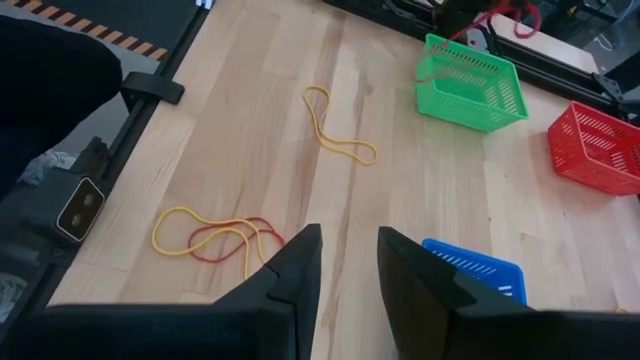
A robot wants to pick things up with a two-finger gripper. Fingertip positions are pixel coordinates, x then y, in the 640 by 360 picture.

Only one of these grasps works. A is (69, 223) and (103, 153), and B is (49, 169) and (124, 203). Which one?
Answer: B

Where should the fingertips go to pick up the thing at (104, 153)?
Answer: [[19, 230], [113, 192]]

